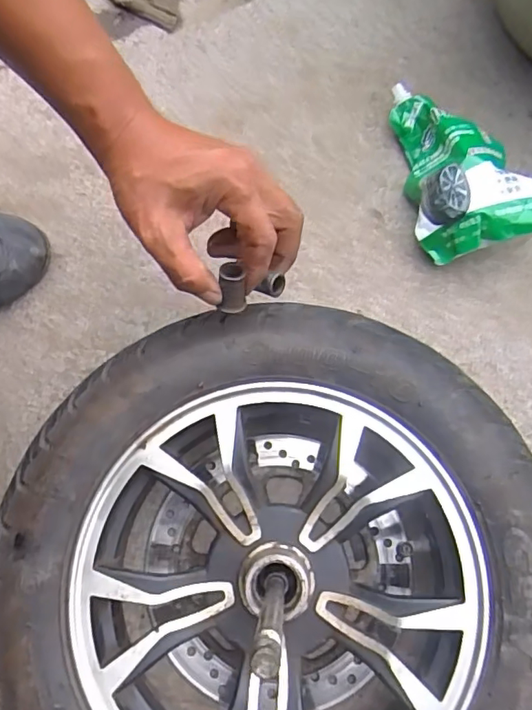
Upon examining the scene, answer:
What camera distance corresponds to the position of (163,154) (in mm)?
327

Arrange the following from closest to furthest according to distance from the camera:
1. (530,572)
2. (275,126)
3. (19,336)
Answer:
1. (530,572)
2. (19,336)
3. (275,126)

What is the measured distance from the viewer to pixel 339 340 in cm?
37.9

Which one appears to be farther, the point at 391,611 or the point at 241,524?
the point at 241,524

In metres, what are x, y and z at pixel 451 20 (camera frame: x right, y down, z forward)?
(0.196, -0.352, 0.568)

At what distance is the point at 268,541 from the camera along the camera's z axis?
0.373 metres

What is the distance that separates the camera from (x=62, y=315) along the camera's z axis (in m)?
0.502

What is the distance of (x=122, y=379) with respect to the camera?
0.379 meters

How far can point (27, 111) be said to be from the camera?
0.565m

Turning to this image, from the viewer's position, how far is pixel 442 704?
324 mm

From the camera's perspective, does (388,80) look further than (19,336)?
Yes

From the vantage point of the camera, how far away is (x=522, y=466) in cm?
35.4

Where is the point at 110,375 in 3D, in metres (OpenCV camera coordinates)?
(-0.111, 0.015, 0.382)

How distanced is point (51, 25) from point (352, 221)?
0.307m

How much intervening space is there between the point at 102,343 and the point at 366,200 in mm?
289

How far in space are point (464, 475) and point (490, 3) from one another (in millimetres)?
506

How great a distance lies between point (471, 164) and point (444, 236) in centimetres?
6.4

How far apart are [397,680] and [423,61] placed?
552 millimetres

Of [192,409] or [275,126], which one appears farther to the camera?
[275,126]

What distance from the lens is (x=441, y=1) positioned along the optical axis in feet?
1.820

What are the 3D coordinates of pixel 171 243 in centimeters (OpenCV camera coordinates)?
(-5.8, -6.9, 33.4)

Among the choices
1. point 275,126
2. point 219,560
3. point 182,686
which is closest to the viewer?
point 219,560

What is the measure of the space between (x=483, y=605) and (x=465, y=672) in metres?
0.041
